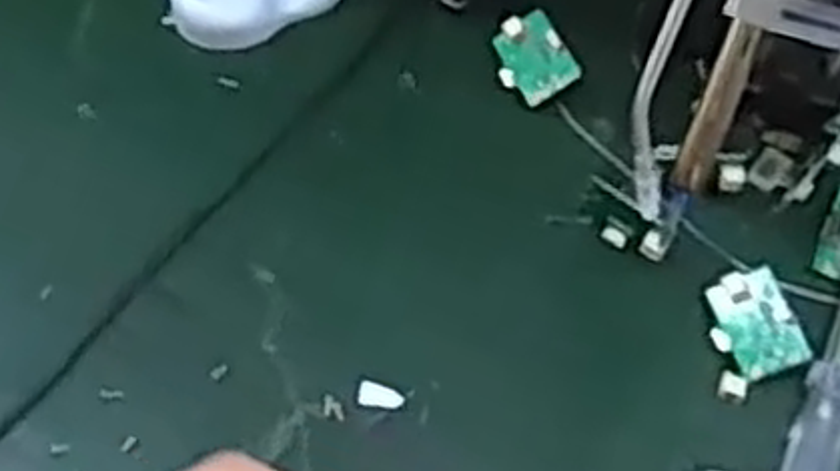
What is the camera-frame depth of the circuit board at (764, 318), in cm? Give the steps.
Edge pixels: (729, 271), (777, 376)
Real size across the view ≈ 3.4 cm
Size in the image = √((777 - 729)² + (376 - 271)²) = 115 px
Focal length ≈ 1400 px
Distance = focal length · real size / size in the image = 1400 · 3.4 / 115 = 41.4 cm
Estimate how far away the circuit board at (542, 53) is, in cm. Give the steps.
Edge pixels: (503, 20), (556, 97)
Real size across the view ≈ 3.1 cm
Size in the image = √((556 - 503)² + (97 - 20)²) = 93 px
Distance = focal length · real size / size in the image = 1400 · 3.1 / 93 = 46.7 cm
